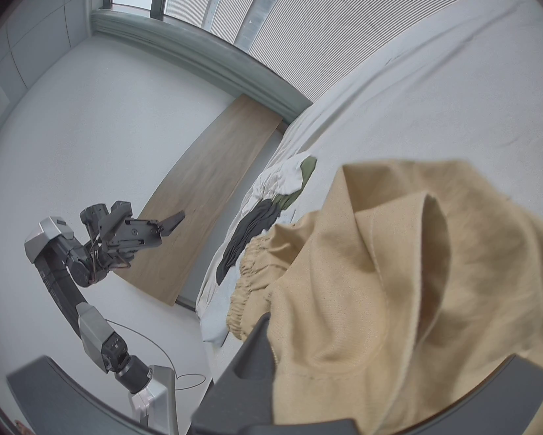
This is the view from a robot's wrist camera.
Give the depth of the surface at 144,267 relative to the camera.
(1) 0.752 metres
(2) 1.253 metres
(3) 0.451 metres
(1)
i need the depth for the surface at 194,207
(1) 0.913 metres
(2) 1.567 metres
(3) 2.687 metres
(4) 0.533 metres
(1)
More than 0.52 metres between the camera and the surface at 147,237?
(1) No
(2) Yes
(1)
